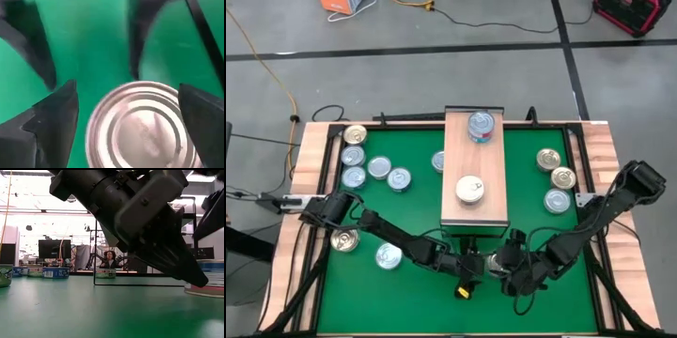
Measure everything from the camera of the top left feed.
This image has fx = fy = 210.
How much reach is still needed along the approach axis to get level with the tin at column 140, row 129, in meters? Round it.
0.04 m
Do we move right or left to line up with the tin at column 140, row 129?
Right
